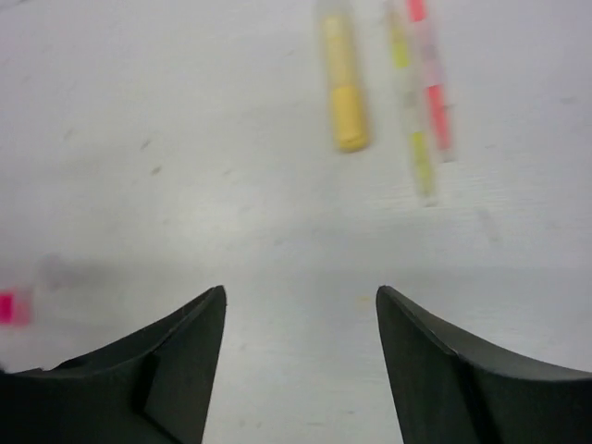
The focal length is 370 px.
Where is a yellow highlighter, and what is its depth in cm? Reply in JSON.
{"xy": [348, 115], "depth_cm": 27.6}
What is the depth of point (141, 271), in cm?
33.1
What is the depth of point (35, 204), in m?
0.364
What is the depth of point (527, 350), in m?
0.249
